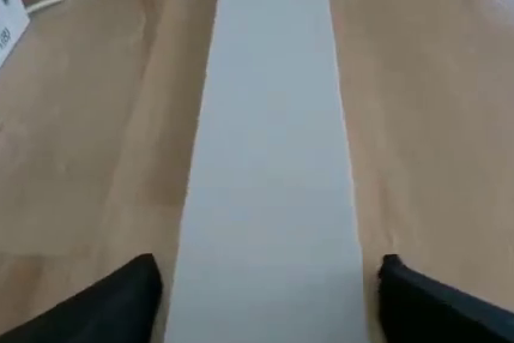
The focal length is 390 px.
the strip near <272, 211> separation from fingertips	1.9cm
